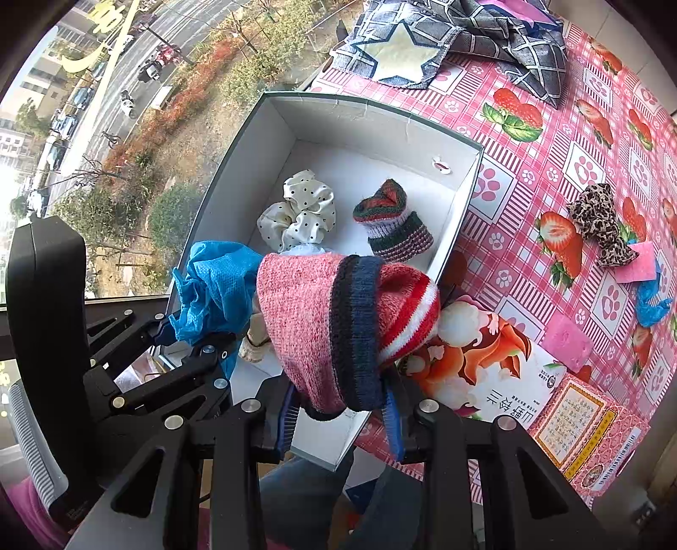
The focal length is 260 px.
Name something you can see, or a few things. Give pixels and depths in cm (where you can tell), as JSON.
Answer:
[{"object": "pink strawberry tablecloth", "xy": [550, 161]}, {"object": "box", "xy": [381, 123], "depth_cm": 19.0}, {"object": "grey star-patterned fabric", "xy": [423, 42]}, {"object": "leopard scrunchie", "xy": [601, 224]}, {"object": "small blue cloth", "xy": [647, 313]}]

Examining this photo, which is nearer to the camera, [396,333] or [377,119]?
[396,333]

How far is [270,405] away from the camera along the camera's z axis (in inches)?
3.11

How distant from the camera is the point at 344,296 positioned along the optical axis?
80mm

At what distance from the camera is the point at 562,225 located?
0.211m

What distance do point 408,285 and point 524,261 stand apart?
0.706ft

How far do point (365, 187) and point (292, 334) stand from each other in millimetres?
214

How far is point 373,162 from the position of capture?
10.02 inches

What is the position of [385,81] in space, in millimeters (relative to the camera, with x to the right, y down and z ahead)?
(54, -253, 241)

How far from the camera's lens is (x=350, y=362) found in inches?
3.17

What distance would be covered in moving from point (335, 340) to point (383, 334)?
17 millimetres

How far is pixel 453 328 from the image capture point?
0.235 metres

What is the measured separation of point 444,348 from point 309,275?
0.196 metres

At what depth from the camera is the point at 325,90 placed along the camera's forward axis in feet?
0.856

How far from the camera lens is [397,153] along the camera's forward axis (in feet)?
0.743

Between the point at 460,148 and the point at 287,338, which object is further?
the point at 460,148

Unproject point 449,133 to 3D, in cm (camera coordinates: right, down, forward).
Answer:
(8.2, -11.8, 16.1)

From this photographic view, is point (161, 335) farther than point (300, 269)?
Yes
